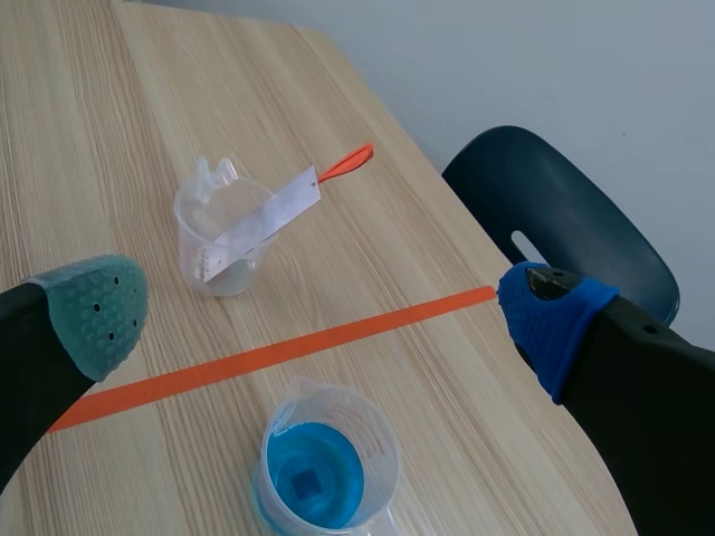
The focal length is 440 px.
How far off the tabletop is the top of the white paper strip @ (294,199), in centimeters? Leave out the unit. 12.4
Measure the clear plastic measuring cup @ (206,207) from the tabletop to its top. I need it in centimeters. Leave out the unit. 8.7
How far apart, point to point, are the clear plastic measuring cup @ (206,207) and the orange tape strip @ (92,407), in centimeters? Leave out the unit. 19.1
